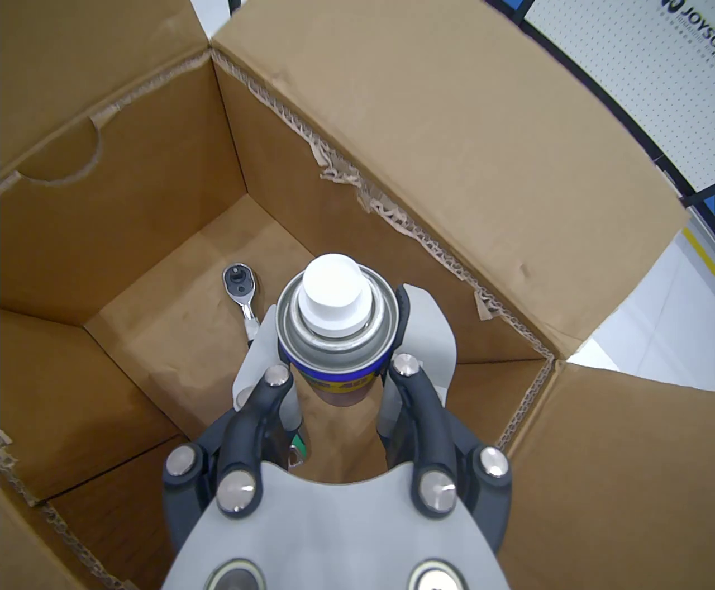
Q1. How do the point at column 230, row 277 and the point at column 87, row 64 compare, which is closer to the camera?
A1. The point at column 87, row 64.

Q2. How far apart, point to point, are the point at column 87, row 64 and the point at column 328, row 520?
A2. 234 mm.

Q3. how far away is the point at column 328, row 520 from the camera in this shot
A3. 54 mm.

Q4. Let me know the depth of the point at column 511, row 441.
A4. 150 mm.

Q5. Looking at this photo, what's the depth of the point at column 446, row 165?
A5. 153 mm.

